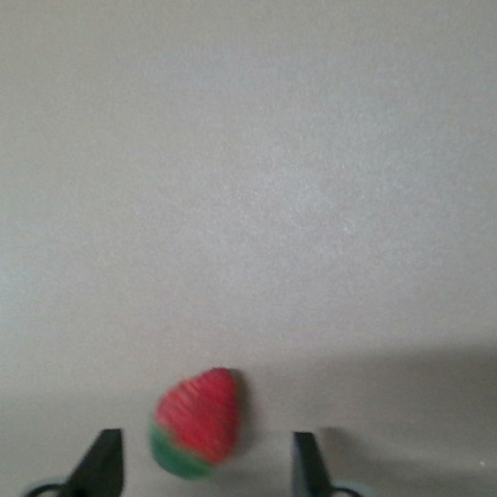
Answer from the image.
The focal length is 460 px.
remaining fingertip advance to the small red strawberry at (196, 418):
1.0 cm
